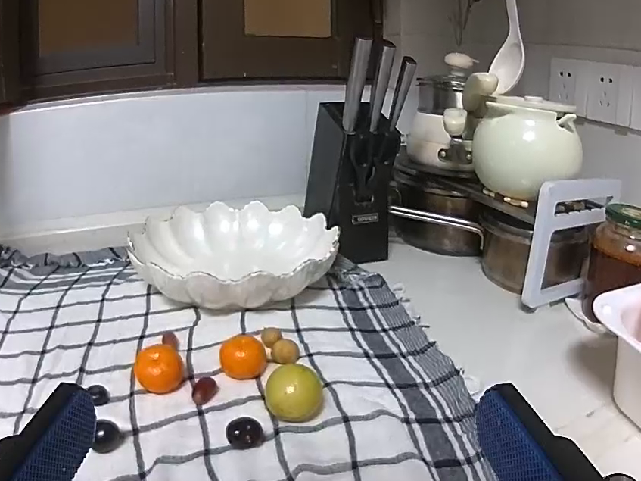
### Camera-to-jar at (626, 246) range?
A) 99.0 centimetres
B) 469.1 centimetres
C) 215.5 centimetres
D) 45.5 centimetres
D) 45.5 centimetres

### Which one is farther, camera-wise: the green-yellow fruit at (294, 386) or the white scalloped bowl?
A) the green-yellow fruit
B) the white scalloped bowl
B) the white scalloped bowl

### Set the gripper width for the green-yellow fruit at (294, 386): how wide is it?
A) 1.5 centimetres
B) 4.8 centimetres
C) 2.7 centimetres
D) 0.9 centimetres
B) 4.8 centimetres

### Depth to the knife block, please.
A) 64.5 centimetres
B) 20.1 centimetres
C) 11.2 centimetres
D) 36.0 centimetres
A) 64.5 centimetres

